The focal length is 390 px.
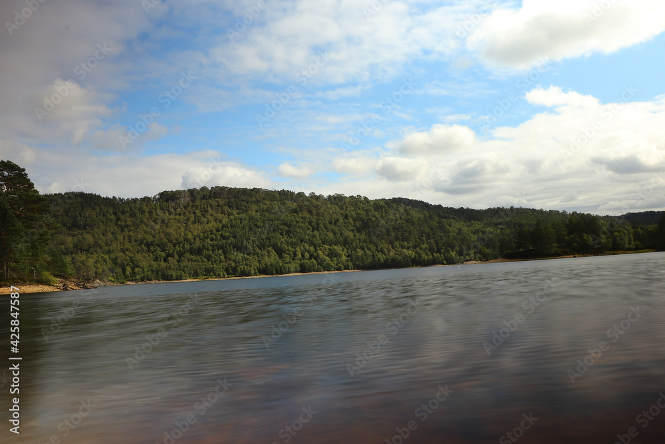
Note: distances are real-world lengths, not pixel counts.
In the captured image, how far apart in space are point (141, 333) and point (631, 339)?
2938 centimetres

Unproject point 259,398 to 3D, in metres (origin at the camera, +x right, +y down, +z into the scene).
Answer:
(-2.19, 5.30, 11.87)

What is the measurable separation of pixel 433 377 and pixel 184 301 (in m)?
60.0

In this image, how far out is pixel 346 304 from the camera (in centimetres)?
4191

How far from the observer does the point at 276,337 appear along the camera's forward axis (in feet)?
77.2

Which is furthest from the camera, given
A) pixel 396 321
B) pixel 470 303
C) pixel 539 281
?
pixel 539 281

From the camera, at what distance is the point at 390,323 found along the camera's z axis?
25594 millimetres

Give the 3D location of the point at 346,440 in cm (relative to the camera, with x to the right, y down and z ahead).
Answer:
(31, 468, 847)

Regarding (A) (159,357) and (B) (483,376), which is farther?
(A) (159,357)

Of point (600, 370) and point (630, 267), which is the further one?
point (630, 267)

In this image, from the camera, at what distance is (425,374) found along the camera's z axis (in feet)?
43.5

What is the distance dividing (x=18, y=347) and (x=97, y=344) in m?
4.93

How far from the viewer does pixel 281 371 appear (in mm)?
15125

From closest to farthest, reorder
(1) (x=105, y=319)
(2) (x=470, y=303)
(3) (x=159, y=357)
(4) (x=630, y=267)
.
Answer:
(3) (x=159, y=357)
(2) (x=470, y=303)
(1) (x=105, y=319)
(4) (x=630, y=267)

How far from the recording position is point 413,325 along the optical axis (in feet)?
78.7

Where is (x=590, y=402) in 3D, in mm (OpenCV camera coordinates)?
(6400, 4465, 9773)

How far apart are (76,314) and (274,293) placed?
34.3m

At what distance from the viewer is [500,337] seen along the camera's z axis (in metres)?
18.3

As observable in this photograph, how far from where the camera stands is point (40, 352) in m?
22.9

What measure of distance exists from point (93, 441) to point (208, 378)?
18.1ft

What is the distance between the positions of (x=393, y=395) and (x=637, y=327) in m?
14.5

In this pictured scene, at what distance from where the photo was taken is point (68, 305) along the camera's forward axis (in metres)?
63.2

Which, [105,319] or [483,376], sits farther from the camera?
[105,319]
